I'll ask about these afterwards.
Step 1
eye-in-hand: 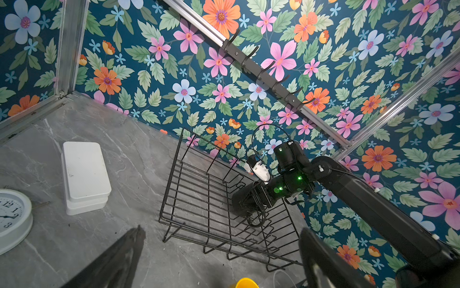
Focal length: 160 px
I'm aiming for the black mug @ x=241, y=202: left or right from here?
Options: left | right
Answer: right
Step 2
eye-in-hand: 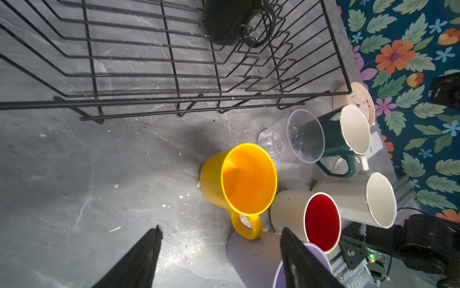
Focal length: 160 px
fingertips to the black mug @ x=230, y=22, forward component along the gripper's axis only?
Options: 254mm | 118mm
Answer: 254mm
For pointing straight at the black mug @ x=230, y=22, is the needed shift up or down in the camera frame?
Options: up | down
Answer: up
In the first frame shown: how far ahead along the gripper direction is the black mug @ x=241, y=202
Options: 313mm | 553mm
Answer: 313mm
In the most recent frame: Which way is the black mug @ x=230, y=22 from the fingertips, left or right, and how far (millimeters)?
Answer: Right by 20mm.
